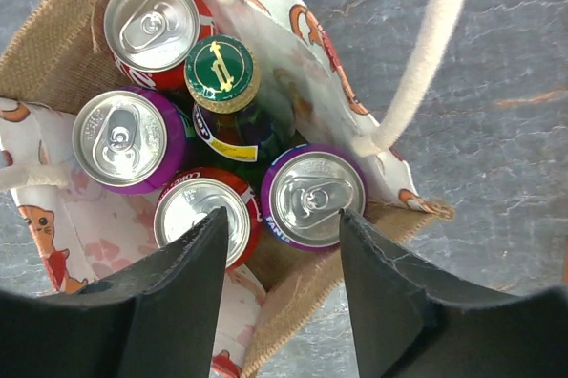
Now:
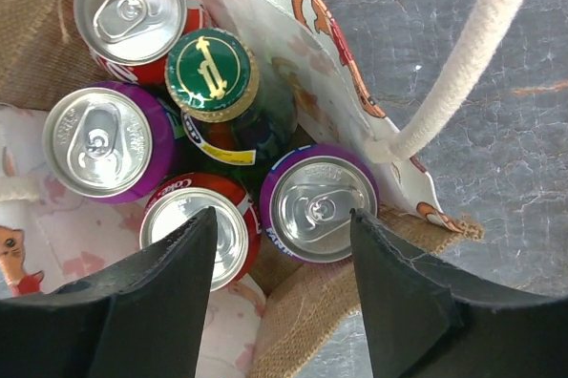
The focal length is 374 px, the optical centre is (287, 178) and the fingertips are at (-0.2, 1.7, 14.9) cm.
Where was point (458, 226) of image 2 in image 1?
[432, 208]
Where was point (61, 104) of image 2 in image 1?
[89, 105]
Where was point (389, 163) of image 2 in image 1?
[373, 155]
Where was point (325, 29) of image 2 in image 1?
[317, 40]
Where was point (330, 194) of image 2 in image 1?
[322, 185]
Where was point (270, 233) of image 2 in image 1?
[270, 221]
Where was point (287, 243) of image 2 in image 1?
[285, 230]
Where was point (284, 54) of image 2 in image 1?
[284, 66]
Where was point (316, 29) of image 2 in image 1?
[310, 41]
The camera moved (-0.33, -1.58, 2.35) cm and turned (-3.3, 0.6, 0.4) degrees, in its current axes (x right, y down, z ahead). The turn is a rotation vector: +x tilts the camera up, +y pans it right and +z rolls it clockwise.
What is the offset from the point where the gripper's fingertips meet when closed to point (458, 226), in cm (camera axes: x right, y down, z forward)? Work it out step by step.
In image 1: (432, 208)
Lens distortion: small
Corrected for the turn = (432, 208) rotated by (3.3, -0.6, -0.4) degrees = (427, 185)
Disparity in y = 185 - 226 = -41 px
Pixels from centre = 185 - 178 = 7 px
Depth = (focal length × move down - pixels from centre × move ahead) / disparity = (374 × (-1.58) - 7 × 2.35) / (-41) = (-590.92 - 16.45) / (-41) = -607.37 / (-41) = 14.8 cm
Right of the camera = (x - centre x) × depth / focal length = (458 - 287) × 14.8 / 374 = 6.8 cm
Down from the camera = (y - centre y) × depth / focal length = (226 - 178) × 14.8 / 374 = 1.9 cm
Offset = (right, down, depth) - fingertips = (6.8, 1.9, 14.8) - (-0.2, 1.7, 14.9) = (7.0, 0.2, -0.1) cm
If I closed now, would that point be between the fingertips? no
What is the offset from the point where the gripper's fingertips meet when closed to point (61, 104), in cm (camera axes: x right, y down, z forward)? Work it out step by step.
In image 1: (89, 105)
Lens distortion: small
Corrected for the turn = (89, 105) rotated by (3.3, -0.6, -0.4) degrees = (81, 83)
Disparity in y = 83 - 104 = -21 px
Pixels from centre = 83 - 178 = -95 px
Depth = (focal length × move down - pixels from centre × move ahead) / disparity = (374 × (-1.58) - (-95) × 2.35) / (-21) = (-590.92 - (-223.25)) / (-21) = -367.67 / (-21) = 17.5 cm
Right of the camera = (x - centre x) × depth / focal length = (61 - 287) × 17.5 / 374 = -10.6 cm
Down from the camera = (y - centre y) × depth / focal length = (104 - 178) × 17.5 / 374 = -3.5 cm
Offset = (right, down, depth) - fingertips = (-10.6, -3.5, 17.5) - (-0.2, 1.7, 14.9) = (-10.4, -5.2, 2.6) cm
If I closed now, would that point be between the fingertips? no
